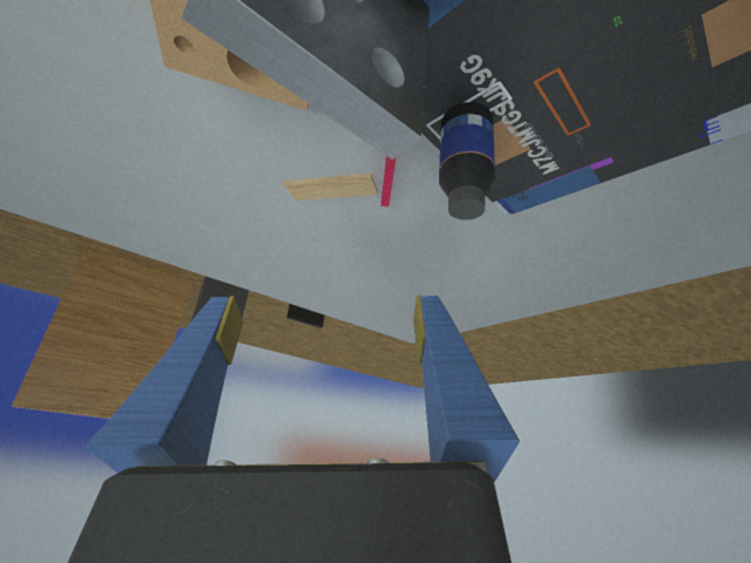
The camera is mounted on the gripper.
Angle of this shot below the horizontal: 24 degrees
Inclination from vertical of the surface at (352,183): 88 degrees
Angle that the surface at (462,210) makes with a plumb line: 90 degrees
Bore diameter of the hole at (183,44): 0.5 inches
